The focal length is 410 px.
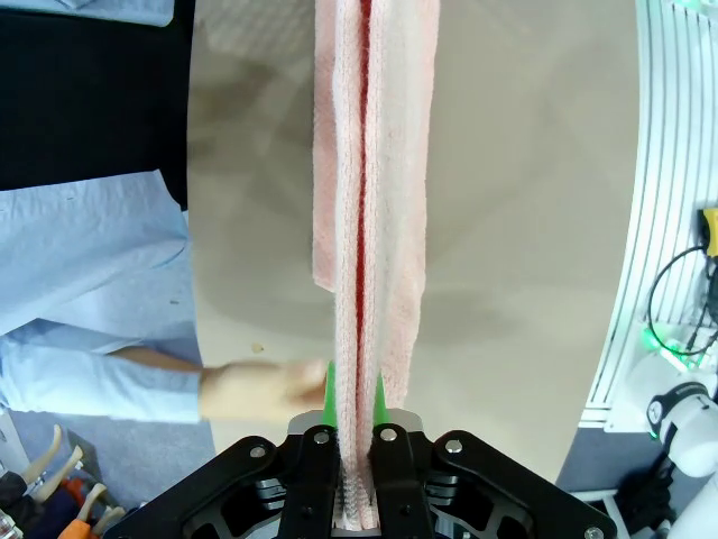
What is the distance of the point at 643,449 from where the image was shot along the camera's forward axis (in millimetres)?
1510

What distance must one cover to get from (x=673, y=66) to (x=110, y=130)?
0.848 meters

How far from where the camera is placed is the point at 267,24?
444 millimetres

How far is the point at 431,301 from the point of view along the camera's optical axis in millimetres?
512

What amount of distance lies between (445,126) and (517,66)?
118mm

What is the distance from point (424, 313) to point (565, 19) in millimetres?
422

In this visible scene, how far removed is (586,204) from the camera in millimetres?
443

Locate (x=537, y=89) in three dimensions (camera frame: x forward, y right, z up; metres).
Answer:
(0.415, 0.214, 0.221)

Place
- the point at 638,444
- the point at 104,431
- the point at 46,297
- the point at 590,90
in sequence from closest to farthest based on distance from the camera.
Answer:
the point at 46,297 < the point at 590,90 < the point at 638,444 < the point at 104,431

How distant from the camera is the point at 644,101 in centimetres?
50.7

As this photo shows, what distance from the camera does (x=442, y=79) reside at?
0.433 m

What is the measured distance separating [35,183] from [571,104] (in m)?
0.601

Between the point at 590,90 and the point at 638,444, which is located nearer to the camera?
the point at 590,90

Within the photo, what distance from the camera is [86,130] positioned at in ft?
1.164

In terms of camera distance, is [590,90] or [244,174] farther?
[244,174]

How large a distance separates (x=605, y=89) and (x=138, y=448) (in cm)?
253.3

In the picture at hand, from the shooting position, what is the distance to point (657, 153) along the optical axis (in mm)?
526

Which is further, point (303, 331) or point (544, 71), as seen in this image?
point (303, 331)

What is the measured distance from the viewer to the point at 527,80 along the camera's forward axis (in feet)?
1.360

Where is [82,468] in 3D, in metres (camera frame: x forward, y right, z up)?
(2.206, -1.969, -1.380)

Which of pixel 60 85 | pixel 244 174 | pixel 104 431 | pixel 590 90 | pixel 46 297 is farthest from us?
pixel 104 431

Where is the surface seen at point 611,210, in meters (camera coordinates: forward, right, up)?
(0.438, 0.320, 0.082)

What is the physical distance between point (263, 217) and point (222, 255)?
3.30 inches
